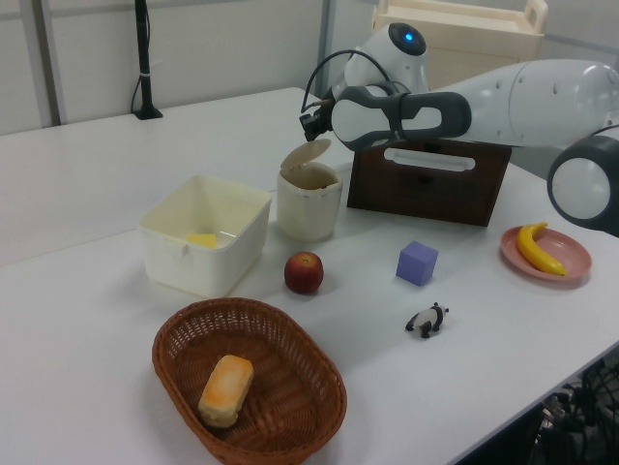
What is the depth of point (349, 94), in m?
0.91
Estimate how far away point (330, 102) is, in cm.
108.6
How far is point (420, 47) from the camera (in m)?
0.94
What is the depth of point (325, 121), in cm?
114.6
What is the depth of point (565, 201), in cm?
64.8
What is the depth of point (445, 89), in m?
0.80
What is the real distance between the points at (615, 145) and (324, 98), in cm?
58.6
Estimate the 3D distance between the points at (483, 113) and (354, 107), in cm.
20.7
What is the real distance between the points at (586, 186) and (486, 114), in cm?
18.9
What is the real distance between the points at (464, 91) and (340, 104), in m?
0.21
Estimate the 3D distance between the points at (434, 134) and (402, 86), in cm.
17.2
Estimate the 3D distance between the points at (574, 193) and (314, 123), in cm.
65.0
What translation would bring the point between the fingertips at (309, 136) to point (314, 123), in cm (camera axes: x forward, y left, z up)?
-4.4, -1.2, 1.8
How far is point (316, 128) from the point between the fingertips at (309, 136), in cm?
5.1
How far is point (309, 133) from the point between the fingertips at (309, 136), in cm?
6.3
